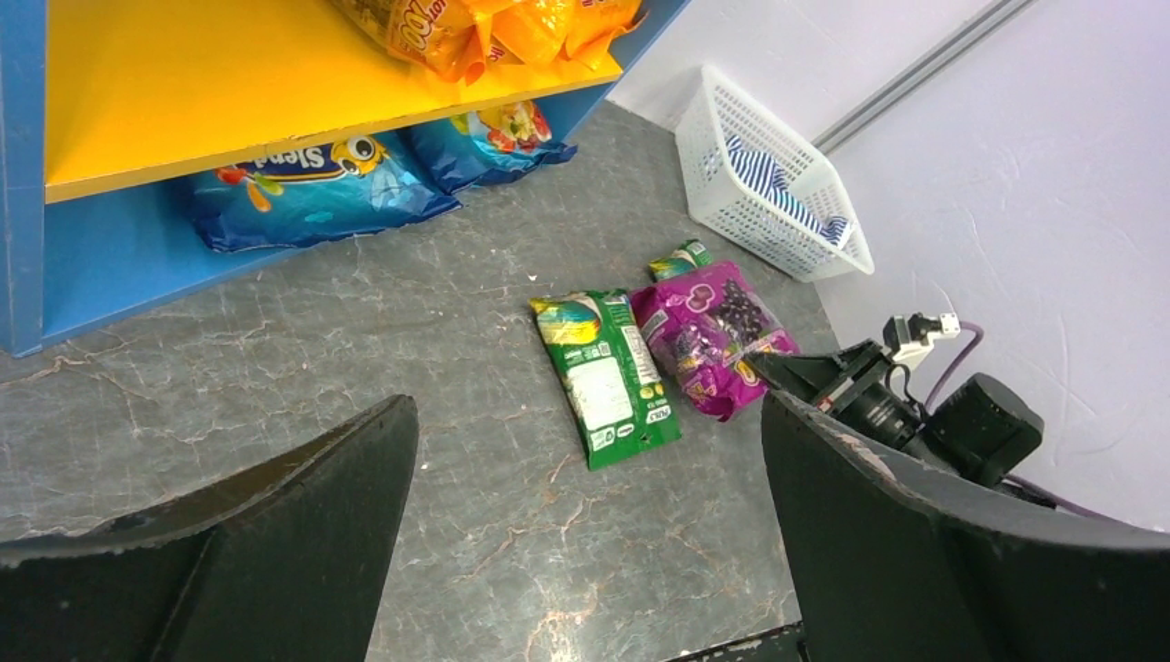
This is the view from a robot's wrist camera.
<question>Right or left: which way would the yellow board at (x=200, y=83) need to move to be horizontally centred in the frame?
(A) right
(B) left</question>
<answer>(A) right</answer>
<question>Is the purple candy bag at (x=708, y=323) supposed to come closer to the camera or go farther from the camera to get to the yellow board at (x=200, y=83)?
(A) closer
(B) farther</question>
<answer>(A) closer</answer>
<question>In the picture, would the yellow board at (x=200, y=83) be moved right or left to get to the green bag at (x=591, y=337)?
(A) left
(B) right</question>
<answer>(B) right</answer>
